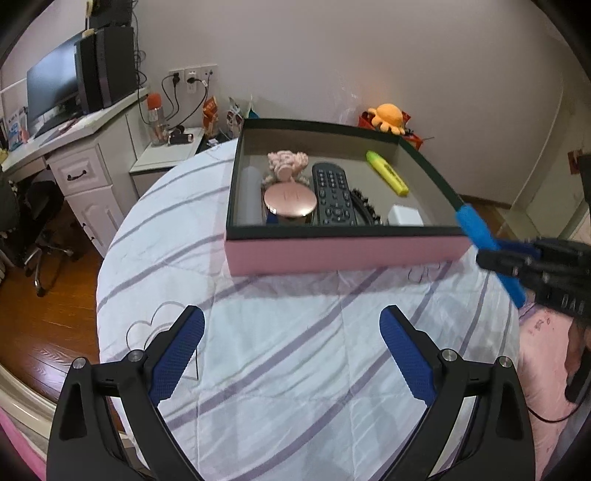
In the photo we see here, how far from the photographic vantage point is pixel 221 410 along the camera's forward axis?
12.0 cm

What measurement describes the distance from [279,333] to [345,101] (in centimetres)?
114.6

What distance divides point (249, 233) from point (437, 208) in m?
0.27

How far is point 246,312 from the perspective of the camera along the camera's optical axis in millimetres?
176

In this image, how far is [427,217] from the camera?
285 millimetres

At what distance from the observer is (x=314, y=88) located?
963mm

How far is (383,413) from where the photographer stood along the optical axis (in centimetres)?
12.6

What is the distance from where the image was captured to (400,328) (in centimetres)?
8.7

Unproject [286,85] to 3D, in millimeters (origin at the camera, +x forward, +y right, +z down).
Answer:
(937, -20, -781)

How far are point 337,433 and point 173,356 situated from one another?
0.412 feet

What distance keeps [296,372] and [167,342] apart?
0.10m

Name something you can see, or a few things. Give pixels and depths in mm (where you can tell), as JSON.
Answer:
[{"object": "yellow highlighter", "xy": [385, 171], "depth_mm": 322}, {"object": "orange plush", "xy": [385, 116], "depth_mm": 942}, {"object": "striped tablecloth", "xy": [296, 333], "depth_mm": 168}, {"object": "white desk", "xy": [74, 155]}, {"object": "office chair", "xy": [36, 229]}, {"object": "white block", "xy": [405, 214], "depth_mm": 242}]

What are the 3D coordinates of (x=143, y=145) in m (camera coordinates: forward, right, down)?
(0.868, -0.711, -0.472)

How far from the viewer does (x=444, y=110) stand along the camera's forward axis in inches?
41.94

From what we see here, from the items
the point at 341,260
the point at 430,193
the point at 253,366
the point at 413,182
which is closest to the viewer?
the point at 253,366

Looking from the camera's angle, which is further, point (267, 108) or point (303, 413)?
point (267, 108)

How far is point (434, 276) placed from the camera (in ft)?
0.72

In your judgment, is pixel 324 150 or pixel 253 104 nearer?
pixel 324 150
